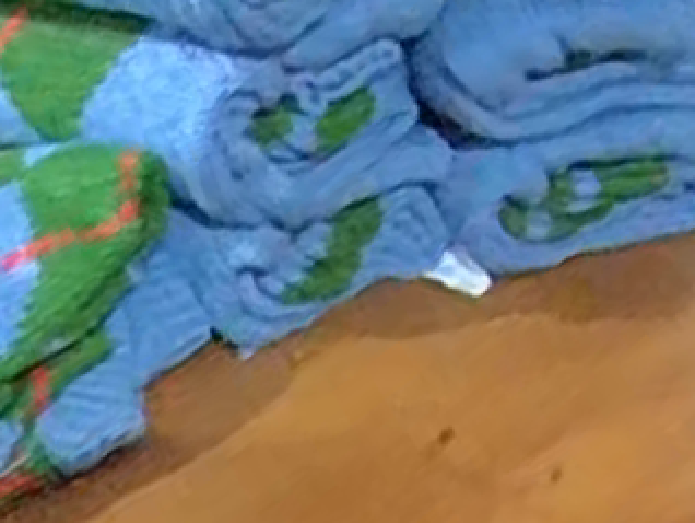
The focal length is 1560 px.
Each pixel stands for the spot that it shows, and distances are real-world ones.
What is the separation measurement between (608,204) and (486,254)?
0.225ft

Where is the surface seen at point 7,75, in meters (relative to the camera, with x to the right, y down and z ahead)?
(-0.155, -0.085, 0.703)

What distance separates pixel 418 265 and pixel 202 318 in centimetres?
13.5

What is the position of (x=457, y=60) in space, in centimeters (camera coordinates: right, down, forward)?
(5.2, -9.5, 73.3)

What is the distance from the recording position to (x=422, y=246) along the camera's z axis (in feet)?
2.55

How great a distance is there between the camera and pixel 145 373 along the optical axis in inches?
26.13

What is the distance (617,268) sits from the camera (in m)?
0.81

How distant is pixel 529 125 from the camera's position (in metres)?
0.76

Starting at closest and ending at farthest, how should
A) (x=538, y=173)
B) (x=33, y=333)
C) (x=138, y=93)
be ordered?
(x=33, y=333), (x=138, y=93), (x=538, y=173)

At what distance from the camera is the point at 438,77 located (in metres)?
0.73

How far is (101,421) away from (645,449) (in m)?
0.23

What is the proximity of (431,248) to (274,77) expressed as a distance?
6.35 inches

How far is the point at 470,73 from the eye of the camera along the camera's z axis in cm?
73.5

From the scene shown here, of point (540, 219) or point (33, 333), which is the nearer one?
point (33, 333)

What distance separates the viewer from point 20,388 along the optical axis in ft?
1.96

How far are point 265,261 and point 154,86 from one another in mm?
99

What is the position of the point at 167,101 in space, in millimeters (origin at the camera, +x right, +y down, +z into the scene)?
(-76, -67, 650)

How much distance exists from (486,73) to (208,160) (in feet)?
0.51

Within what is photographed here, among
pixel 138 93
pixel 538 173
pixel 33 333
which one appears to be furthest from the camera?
pixel 538 173

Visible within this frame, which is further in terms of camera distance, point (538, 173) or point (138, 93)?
point (538, 173)

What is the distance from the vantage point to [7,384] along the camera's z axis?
59.2 centimetres

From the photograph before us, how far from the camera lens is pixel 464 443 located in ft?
2.19
